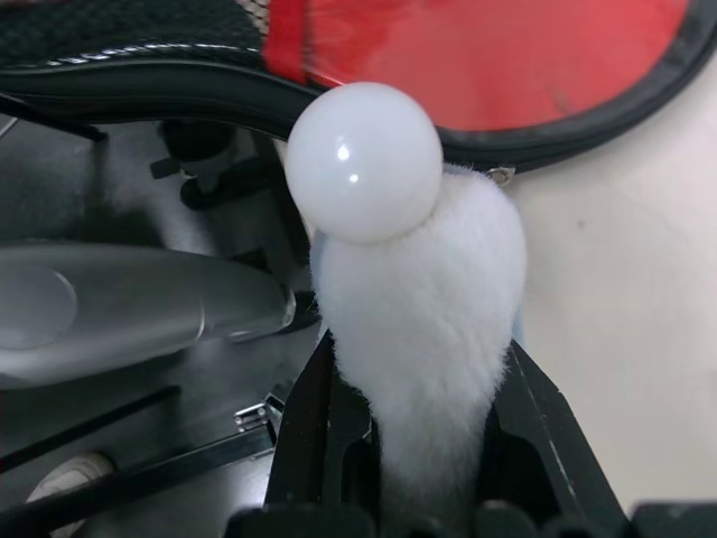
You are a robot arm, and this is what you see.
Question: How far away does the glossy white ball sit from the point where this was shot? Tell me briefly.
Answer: The glossy white ball sits about 2.3in away.

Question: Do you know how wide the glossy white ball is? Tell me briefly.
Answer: It measures about 0.9in.

